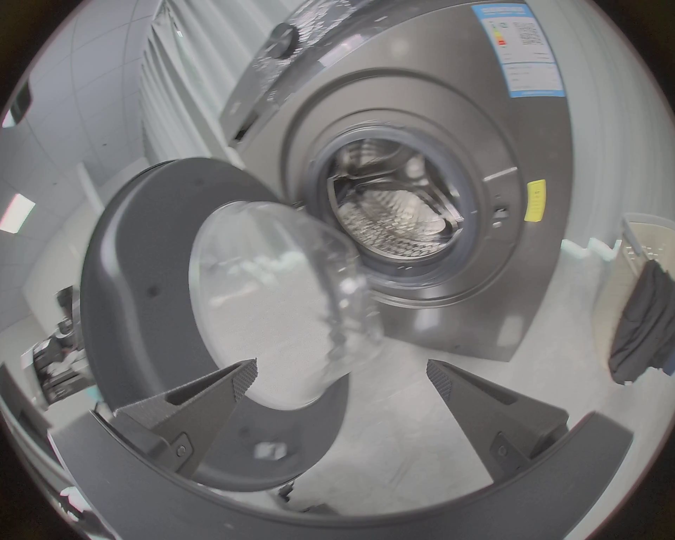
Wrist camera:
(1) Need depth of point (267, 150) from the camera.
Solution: 32.2cm
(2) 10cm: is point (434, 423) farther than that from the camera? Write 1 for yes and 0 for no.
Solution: 1
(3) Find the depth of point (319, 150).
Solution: 27.3cm
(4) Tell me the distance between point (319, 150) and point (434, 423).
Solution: 67.4cm
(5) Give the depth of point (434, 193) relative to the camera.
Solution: 47.2cm
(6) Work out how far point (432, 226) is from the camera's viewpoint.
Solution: 54.8cm
